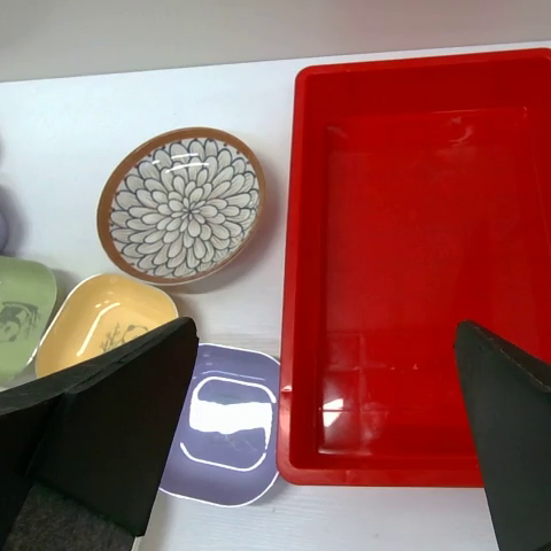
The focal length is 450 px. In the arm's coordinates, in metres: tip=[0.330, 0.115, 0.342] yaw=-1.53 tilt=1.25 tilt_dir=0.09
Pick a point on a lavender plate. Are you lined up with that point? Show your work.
Lavender plate: at (230, 416)
Spot straight below the gripper: (382, 410)
Gap right in the picture ~ -0.156 m
Gap up in the picture ~ -0.005 m
Picture right, in the arm's axes = (cos(yaw), sin(yaw)) = (cos(-1.53), sin(-1.53)) = (0.041, -0.999)
Picture up, in the arm's axes = (-sin(yaw), cos(yaw)) = (0.999, 0.041)
Move = gap right * picture right + gap up * picture up = -0.156 * (0.041, -0.999) + (-0.005) * (0.999, 0.041) = (-0.011, 0.156) m
Goal = tip + move = (0.330, 0.115) + (-0.011, 0.156) = (0.319, 0.271) m
Distance to move = sqrt((-0.011)**2 + 0.156**2) = 0.156 m
Lined up (within 0.02 m)? 0.156 >= 0.02, so no
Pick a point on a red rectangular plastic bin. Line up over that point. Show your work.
Red rectangular plastic bin: at (445, 230)
Spot straight below the gripper: (382, 410)
Gap right in the picture ~ 0.076 m
Gap up in the picture ~ 0.192 m
Picture right, in the arm's axes = (cos(yaw), sin(yaw)) = (cos(-1.53), sin(-1.53)) = (0.041, -0.999)
Picture up, in the arm's axes = (-sin(yaw), cos(yaw)) = (0.999, 0.041)
Move = gap right * picture right + gap up * picture up = 0.076 * (0.041, -0.999) + 0.192 * (0.999, 0.041) = (0.195, -0.068) m
Goal = tip + move = (0.330, 0.115) + (0.195, -0.068) = (0.525, 0.047) m
Distance to move = sqrt(0.195**2 + (-0.068)**2) = 0.207 m
Lined up before moving (within 0.02 m)? 0.207 >= 0.02, so no
